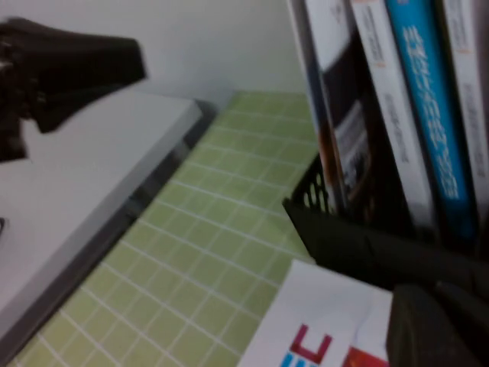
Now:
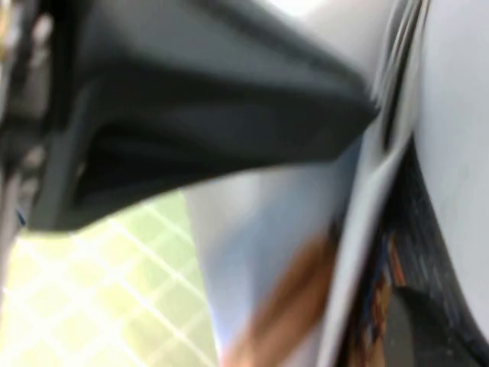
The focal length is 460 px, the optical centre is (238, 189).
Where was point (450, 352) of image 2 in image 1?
on the gripper
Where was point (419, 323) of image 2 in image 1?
on the gripper
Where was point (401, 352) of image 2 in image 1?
on the gripper
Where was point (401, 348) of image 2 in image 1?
on the gripper
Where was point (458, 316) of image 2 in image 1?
on the gripper
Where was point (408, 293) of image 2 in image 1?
on the gripper
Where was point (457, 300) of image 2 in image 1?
on the gripper
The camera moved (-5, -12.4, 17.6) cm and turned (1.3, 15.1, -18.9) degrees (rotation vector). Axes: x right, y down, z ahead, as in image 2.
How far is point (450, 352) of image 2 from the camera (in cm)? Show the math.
Match in image 1: it moves with the camera, so can't triangulate
Depth ≈ 8.4 cm
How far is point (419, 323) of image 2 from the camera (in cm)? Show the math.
Match in image 1: it moves with the camera, so can't triangulate
Depth ≈ 9.3 cm
